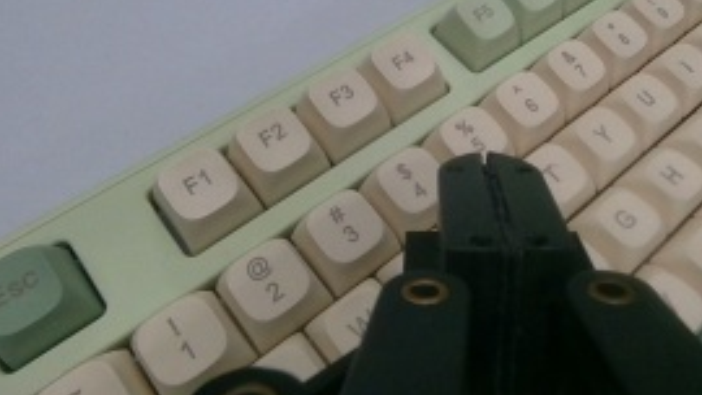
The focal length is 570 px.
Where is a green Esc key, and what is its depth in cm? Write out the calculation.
Location: (32, 297)
Edges: (6, 257), (57, 342)
Size in pixels = √((57 - 6)² + (342 - 257)²) = 99 px
Physical size ≈ 1.9 cm
Distance from the camera = focal length × physical size / size in pixels = 570 × 1.9 / 99 = 10.9 cm
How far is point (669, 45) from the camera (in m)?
0.167
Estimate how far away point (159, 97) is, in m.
0.181
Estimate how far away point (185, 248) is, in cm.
12.4
